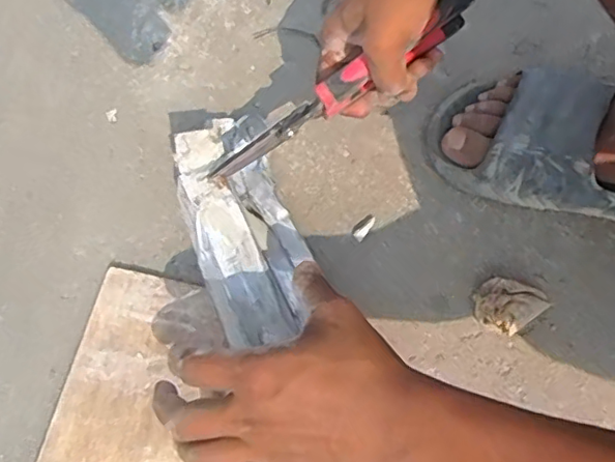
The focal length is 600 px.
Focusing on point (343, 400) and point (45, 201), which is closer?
point (343, 400)

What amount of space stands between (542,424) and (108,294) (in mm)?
332

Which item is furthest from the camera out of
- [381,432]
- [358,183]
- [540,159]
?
[358,183]

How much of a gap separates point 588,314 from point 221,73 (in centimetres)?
37.9

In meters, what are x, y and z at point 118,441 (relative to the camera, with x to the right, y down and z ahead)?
(-0.133, 0.149, 0.420)

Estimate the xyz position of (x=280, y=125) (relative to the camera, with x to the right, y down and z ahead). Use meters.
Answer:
(-0.019, -0.073, 0.413)

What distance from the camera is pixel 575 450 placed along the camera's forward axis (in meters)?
0.241

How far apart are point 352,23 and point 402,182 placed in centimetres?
16.2

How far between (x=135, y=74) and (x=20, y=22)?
0.408 feet

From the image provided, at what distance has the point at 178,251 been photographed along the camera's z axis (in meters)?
0.490

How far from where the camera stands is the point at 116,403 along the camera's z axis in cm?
43.1

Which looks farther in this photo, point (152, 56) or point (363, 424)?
point (152, 56)

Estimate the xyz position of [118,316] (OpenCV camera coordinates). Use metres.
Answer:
(-0.145, 0.066, 0.458)

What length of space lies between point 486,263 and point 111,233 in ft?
1.026

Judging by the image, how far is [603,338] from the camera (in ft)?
1.532

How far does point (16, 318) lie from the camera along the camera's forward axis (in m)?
0.468

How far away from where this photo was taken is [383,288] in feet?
1.570

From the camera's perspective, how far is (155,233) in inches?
19.58

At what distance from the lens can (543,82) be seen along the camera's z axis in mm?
489

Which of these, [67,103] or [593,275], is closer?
[593,275]

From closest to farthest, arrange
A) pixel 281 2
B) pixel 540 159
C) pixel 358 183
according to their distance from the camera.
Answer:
pixel 540 159 → pixel 358 183 → pixel 281 2

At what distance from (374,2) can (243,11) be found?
0.240 metres

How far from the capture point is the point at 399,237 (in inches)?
19.60
